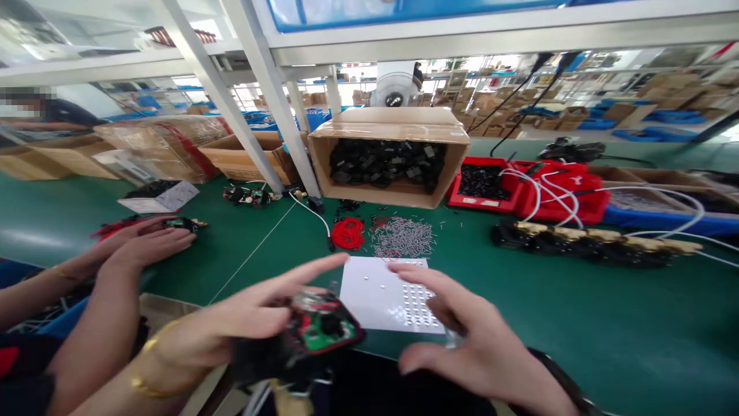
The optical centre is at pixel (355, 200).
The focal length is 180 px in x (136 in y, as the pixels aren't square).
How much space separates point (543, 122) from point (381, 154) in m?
5.86

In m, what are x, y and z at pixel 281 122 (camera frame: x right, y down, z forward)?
(-0.160, -0.226, 0.390)

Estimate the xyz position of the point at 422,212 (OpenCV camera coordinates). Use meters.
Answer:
(0.205, 0.049, 0.547)

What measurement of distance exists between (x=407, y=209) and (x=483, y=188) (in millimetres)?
244

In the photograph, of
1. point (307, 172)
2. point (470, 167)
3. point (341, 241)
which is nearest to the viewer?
point (341, 241)

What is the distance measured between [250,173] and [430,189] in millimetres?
711

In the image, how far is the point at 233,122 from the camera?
0.43m

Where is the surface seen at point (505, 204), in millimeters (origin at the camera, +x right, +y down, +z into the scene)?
(419, 13, 500)

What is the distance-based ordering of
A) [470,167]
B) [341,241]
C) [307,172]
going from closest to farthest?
1. [341,241]
2. [307,172]
3. [470,167]

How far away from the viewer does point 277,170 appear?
0.62 m

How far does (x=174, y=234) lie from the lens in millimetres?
438

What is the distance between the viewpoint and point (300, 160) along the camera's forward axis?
481 millimetres

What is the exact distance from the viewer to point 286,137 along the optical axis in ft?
1.39

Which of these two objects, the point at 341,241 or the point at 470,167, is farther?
the point at 470,167

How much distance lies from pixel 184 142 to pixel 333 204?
0.64 meters

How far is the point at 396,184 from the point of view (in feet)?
2.19

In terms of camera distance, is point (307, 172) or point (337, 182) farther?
point (337, 182)

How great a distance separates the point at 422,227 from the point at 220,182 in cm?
84.2

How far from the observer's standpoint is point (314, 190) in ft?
1.94

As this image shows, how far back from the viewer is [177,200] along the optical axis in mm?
642

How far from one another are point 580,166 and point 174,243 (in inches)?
43.97

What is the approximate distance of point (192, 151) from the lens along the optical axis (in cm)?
68.8
